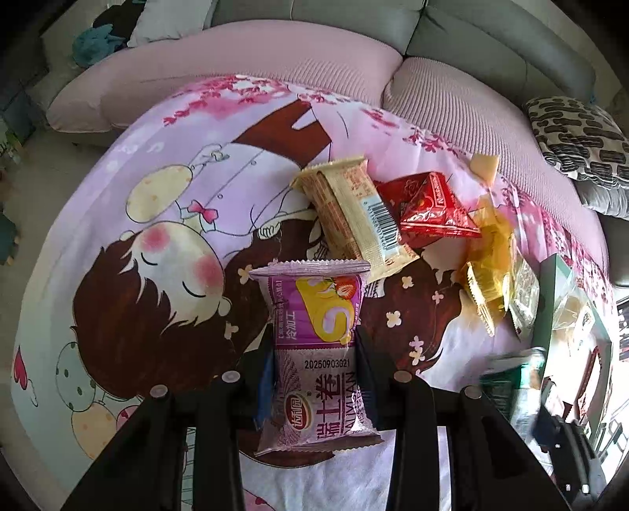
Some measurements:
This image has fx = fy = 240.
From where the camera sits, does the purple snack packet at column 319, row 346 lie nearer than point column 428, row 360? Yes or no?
yes
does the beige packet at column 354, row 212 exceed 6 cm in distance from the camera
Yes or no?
yes
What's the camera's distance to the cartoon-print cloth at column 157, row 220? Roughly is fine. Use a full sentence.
The depth of the cartoon-print cloth at column 157, row 220 is 16 cm.
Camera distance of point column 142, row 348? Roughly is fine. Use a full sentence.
The estimated depth of point column 142, row 348 from the camera is 13 cm.
